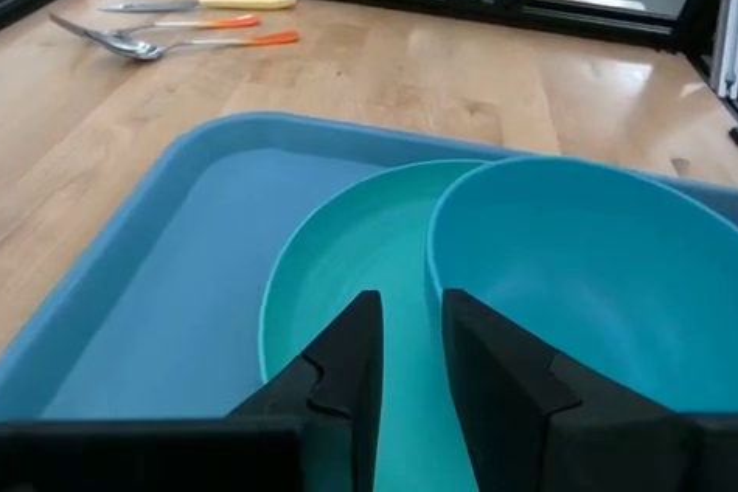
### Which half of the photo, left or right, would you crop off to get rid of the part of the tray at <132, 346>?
left

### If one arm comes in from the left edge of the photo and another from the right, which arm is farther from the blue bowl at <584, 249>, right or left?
left

